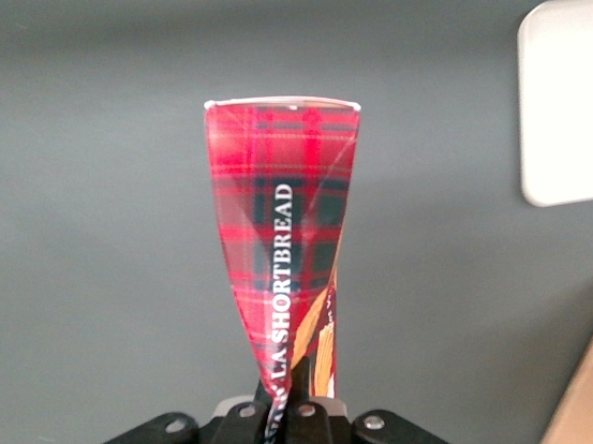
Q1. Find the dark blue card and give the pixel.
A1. not visible

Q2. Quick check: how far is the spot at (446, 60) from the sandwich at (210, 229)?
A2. not in view

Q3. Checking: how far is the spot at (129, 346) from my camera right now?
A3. about 62.2 cm

